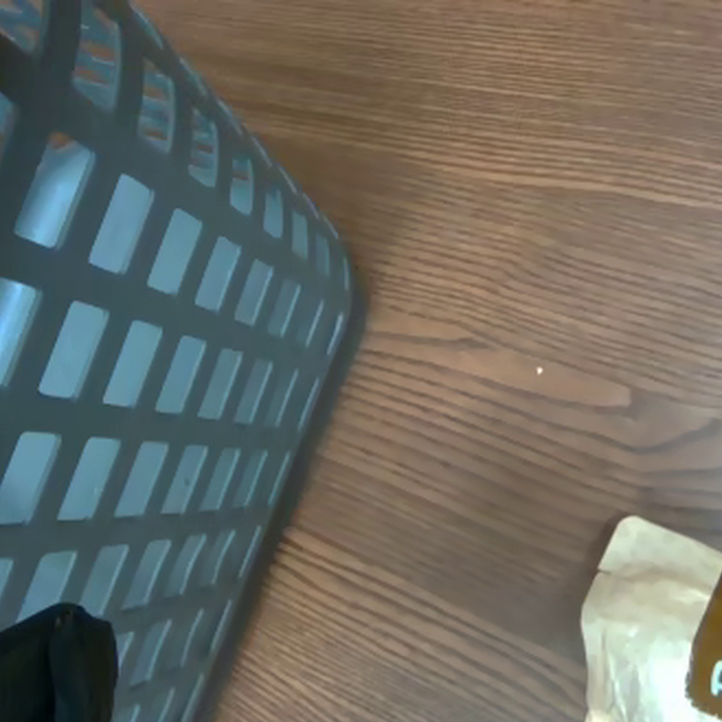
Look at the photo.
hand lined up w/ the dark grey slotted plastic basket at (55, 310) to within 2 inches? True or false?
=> False
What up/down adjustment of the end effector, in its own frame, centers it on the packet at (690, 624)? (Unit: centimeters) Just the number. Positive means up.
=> -11.8
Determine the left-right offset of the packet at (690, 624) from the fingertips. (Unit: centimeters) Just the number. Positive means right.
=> 9.0
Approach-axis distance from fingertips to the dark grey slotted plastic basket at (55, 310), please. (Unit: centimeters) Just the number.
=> 9.7
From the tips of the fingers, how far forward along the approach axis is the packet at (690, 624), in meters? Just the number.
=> 0.127
